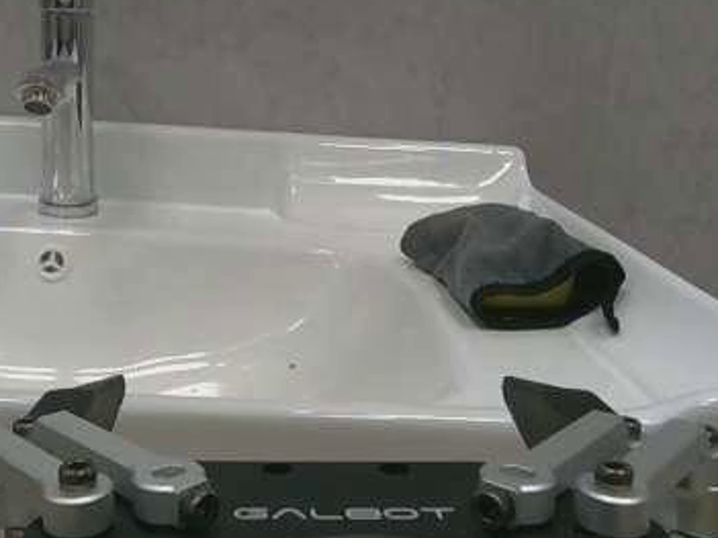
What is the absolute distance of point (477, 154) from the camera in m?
0.74

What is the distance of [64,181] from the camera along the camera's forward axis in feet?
2.11

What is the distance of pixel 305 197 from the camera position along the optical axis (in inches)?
27.70

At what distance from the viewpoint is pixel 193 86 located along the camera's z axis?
70.9 centimetres

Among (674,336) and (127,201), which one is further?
(127,201)

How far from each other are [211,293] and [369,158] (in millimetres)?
199

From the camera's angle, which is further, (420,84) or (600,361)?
(420,84)

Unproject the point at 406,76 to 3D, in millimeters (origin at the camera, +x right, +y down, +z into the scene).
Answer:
(43, -178, 736)

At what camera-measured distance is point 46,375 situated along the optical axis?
0.61 m

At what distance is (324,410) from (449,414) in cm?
5.0

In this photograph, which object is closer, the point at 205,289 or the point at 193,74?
the point at 205,289

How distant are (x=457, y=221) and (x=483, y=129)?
0.22 meters

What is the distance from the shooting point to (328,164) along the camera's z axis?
0.72m

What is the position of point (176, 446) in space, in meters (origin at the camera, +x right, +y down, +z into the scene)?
(-0.071, 0.069, 0.312)

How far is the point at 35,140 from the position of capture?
0.68 metres

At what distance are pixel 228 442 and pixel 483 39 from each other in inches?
21.00

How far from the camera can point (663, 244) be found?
82.4cm
